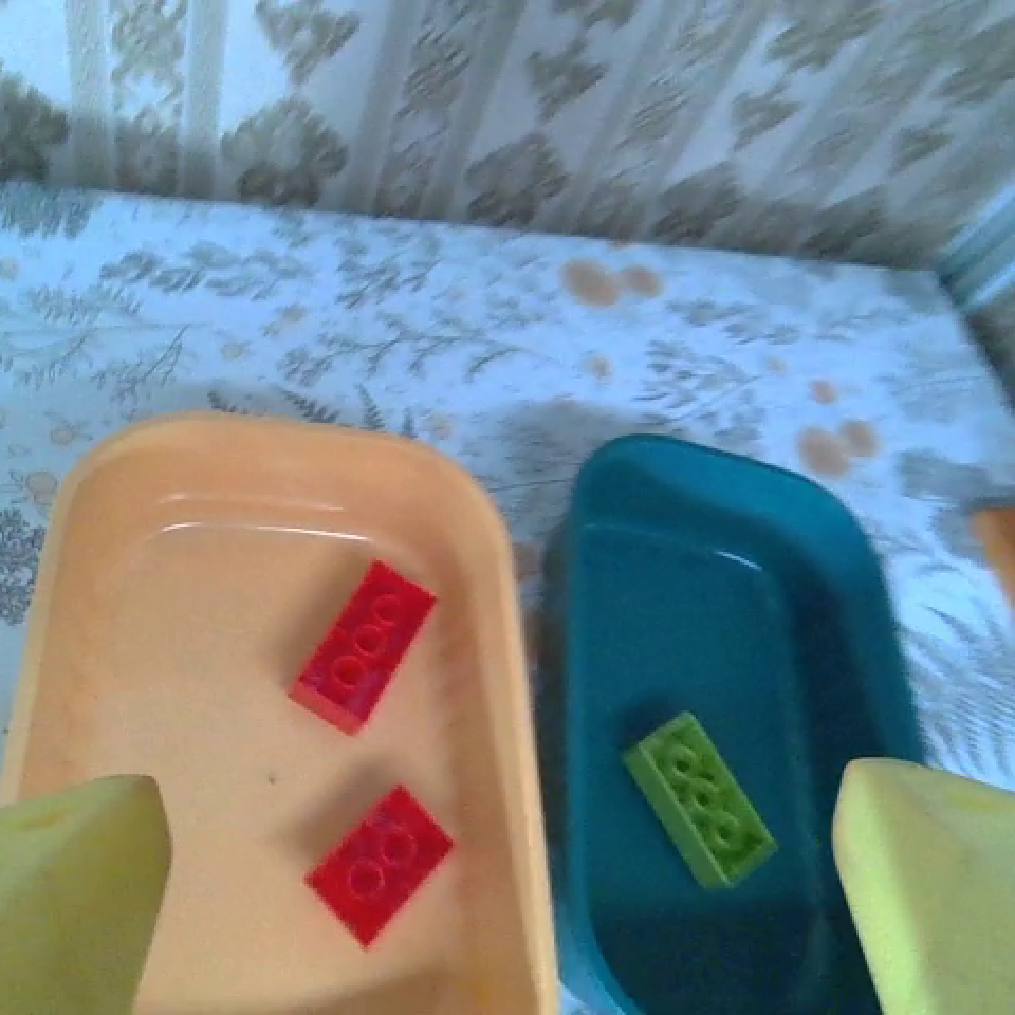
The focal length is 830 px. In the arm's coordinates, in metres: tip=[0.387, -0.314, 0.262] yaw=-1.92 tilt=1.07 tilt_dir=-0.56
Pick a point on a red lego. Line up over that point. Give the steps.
Red lego: pixel (339, 686)
Going straight down, the gripper lands at: (246, 964)
Gap right in the image ≈ 0.017 m
Gap up in the image ≈ 0.093 m
Image right, in the arm's axes = (cos(yaw), sin(yaw)) = (cos(-1.92), sin(-1.92)) = (-0.342, -0.940)
Image up, in the arm's axes = (-sin(yaw), cos(yaw)) = (0.940, -0.342)
Move = gap right * image right + gap up * image up = 0.017 * (-0.342, -0.940) + 0.093 * (0.940, -0.342) = (0.082, -0.048) m
Target = tip + move = (0.387, -0.314) + (0.082, -0.048) = (0.469, -0.362) m
Length of the move = sqrt(0.082^2 + (-0.048)^2) = 0.095 m
Lined up to begin with (within 0.02 m)? 0.095 >= 0.02, so no
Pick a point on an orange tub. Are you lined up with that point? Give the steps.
Orange tub: pixel (212, 540)
Going straight down, the gripper lands at: (246, 964)
Gap right in the image ≈ -0.039 m
Gap up in the image ≈ 0.156 m
Image right, in the arm's axes = (cos(yaw), sin(yaw)) = (cos(-1.92), sin(-1.92)) = (-0.342, -0.940)
Image up, in the arm's axes = (-sin(yaw), cos(yaw)) = (0.940, -0.342)
Move = gap right * image right + gap up * image up = -0.039 * (-0.342, -0.940) + 0.156 * (0.940, -0.342) = (0.160, -0.017) m
Target = tip + move = (0.387, -0.314) + (0.160, -0.017) = (0.547, -0.331) m
Length of the move = sqrt(0.160^2 + (-0.017)^2) = 0.161 m
Lined up (within 0.02 m)? 0.161 >= 0.02, so no
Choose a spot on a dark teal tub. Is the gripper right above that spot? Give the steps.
Dark teal tub: pixel (720, 593)
Going straight down, the gripper lands at: (246, 964)
Gap right in the image ≈ 0.214 m
Gap up in the image ≈ 0.175 m
Image right, in the arm's axes = (cos(yaw), sin(yaw)) = (cos(-1.92), sin(-1.92)) = (-0.342, -0.940)
Image up, in the arm's axes = (-sin(yaw), cos(yaw)) = (0.940, -0.342)
Move = gap right * image right + gap up * image up = 0.214 * (-0.342, -0.940) + 0.175 * (0.940, -0.342) = (0.091, -0.261) m
Target = tip + move = (0.387, -0.314) + (0.091, -0.261) = (0.478, -0.575) m
Length of the move = sqrt(0.091^2 + (-0.261)^2) = 0.276 m
Lined up (within 0.02 m)? 0.276 >= 0.02, so no
